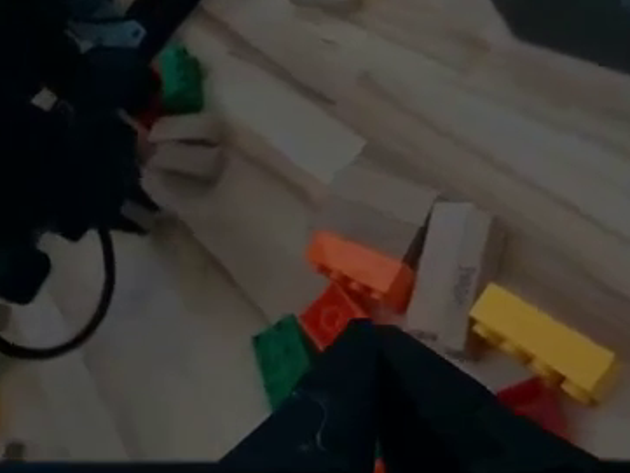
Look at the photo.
With the camera looking straight north, which compass direction, west or east, leads from the yellow brick near [557, 346] toward the tan wooden block near [461, 255]?
A) west B) east
A) west
If the yellow brick near [557, 346] were pushed to the left in the image, would it end up nearer the photo's centre?
A) no B) yes
B) yes
Turned upside down by a half turn, would the image show the tan wooden block near [461, 255] in its left half?
A) no B) yes
B) yes
